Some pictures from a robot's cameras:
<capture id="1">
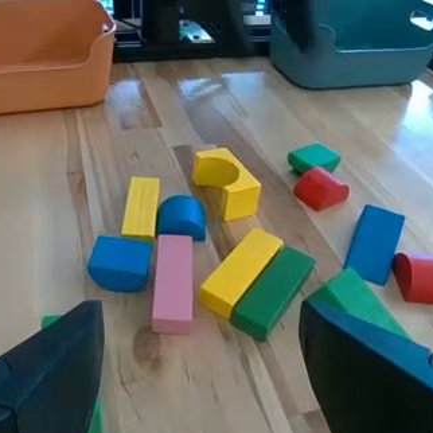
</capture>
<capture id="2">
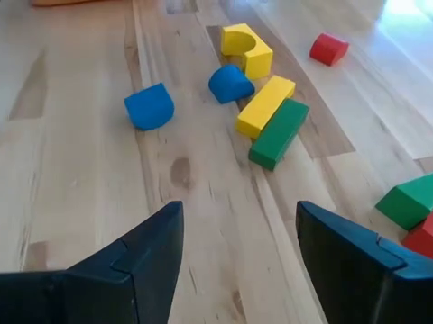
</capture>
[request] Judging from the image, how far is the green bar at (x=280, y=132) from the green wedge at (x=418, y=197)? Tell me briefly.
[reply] approx 109 mm
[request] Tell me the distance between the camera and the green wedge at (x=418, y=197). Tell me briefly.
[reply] Roughly 193 mm.
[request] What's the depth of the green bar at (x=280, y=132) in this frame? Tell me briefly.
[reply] I'd say 248 mm.
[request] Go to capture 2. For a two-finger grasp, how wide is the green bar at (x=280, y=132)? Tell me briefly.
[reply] Roughly 25 mm.
